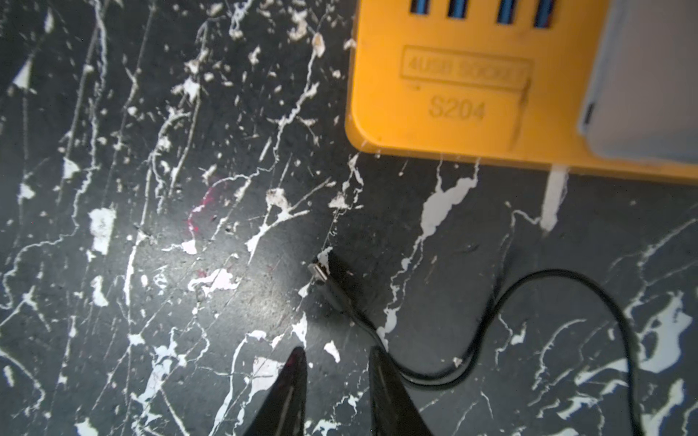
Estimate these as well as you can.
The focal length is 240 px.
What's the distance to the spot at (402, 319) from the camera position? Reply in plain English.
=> Estimated at 11.3cm.
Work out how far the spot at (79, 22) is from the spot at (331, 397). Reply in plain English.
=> Straight line: 17.5cm.
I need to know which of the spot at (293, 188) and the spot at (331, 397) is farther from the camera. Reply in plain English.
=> I think the spot at (331, 397).
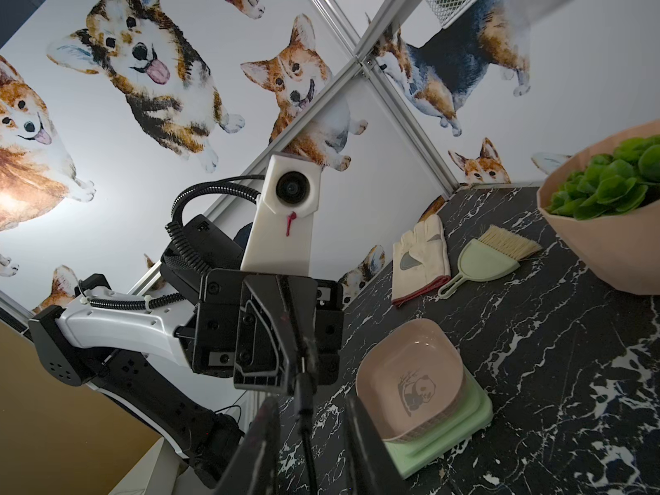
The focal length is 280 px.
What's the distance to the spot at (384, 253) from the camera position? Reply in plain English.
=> Estimated at 83.5cm.
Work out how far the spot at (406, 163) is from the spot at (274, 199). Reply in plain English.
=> Straight line: 72.2cm.
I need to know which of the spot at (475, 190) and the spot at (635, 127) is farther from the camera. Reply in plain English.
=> I think the spot at (475, 190).
